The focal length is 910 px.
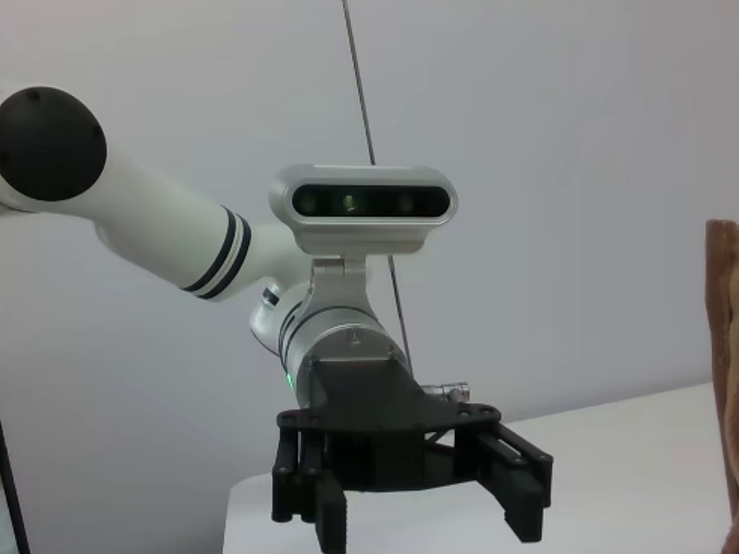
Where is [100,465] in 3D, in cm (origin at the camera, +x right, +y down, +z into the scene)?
(-25.8, 18.1, 87.2)

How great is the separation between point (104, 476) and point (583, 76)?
1.963 feet

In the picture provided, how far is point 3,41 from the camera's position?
2.670ft

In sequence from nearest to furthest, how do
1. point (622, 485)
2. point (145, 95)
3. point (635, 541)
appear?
point (635, 541) < point (622, 485) < point (145, 95)

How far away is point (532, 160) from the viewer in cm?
88.4

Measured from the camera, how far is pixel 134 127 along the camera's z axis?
835mm

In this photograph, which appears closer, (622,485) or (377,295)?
(622,485)

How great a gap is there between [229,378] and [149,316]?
0.317 ft

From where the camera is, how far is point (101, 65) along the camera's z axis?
82.7cm

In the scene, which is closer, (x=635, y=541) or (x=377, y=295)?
(x=635, y=541)

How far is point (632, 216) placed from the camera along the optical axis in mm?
901

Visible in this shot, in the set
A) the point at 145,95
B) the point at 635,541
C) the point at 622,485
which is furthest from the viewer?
the point at 145,95

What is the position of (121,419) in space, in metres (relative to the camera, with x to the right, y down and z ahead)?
(-0.238, 0.136, 0.870)

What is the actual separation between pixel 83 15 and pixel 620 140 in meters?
0.518

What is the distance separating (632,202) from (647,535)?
1.280 feet

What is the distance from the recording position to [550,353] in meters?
0.903

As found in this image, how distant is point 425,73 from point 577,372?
328 millimetres

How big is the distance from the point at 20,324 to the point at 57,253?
0.076m

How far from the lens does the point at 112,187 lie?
496 millimetres

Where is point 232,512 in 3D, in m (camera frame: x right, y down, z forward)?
(-0.117, 0.202, 0.783)

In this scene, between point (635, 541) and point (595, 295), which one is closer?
point (635, 541)

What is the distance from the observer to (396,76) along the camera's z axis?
0.860m

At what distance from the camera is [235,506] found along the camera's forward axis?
0.799m
